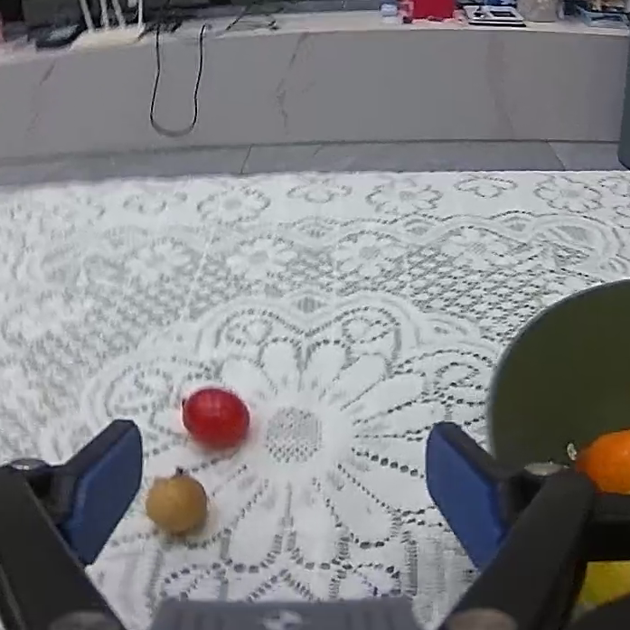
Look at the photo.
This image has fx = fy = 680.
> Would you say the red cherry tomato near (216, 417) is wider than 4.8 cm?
No
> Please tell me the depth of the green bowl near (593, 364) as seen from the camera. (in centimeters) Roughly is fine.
28 cm
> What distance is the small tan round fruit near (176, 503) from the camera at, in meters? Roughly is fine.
0.27 m
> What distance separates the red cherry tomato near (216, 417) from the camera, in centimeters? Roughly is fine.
32 cm
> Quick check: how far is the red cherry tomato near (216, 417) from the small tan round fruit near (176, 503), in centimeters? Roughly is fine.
5 cm
